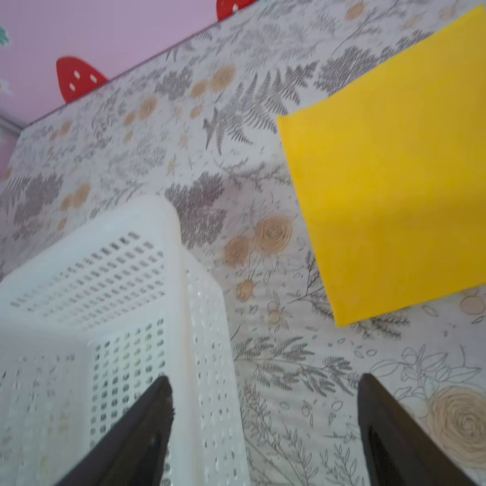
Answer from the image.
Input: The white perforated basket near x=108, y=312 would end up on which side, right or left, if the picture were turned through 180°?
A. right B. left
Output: A
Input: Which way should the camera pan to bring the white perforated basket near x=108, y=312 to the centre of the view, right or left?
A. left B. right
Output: A
